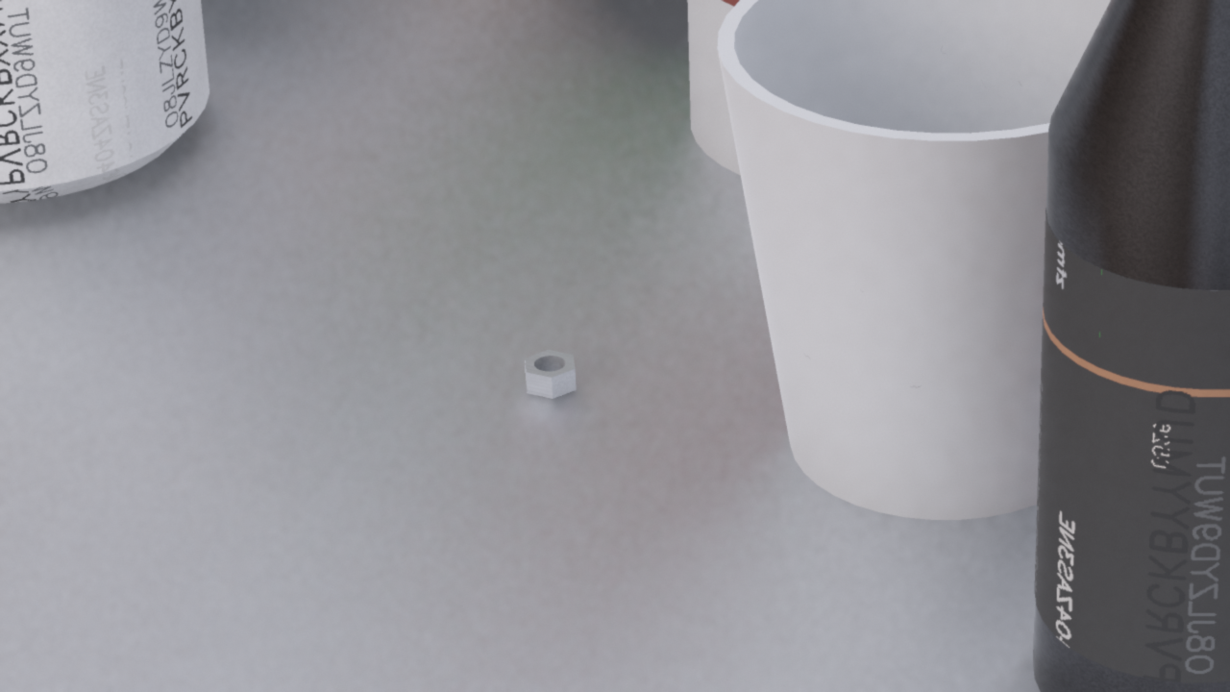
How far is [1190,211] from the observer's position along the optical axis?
1.822 feet

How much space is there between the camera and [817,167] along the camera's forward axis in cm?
63.2

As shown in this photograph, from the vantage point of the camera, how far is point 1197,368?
568 mm

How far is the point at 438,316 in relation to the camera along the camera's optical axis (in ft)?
2.441

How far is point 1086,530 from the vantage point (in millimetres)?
593

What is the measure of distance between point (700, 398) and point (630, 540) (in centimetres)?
5.3

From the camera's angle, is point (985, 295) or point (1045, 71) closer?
point (985, 295)

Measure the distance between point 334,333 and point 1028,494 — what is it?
0.500 ft

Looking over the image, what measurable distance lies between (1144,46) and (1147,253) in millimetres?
32

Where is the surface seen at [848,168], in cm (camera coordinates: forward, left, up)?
(62.8, -4.0, 3.1)

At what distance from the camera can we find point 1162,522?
22.97 inches

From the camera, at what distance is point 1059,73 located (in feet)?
2.253

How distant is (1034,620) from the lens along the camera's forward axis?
2.049 feet

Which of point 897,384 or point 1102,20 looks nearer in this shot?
point 1102,20

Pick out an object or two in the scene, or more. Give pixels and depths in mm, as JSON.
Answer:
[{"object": "nut", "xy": [550, 374], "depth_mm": 712}]

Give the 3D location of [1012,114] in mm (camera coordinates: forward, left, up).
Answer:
(695, -76, 44)

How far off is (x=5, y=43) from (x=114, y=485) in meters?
0.125

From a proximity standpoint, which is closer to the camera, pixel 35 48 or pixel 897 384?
pixel 897 384
